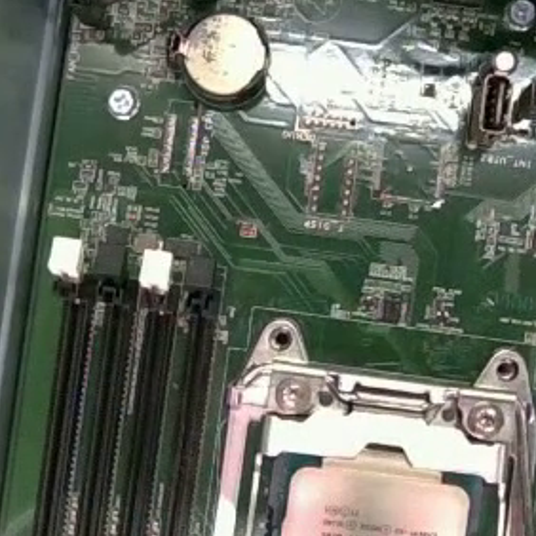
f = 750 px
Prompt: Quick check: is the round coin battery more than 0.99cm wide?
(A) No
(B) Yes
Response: B

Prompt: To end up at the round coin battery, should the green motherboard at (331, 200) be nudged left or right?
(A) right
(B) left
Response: B

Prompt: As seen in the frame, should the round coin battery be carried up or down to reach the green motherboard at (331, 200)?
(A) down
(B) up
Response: A

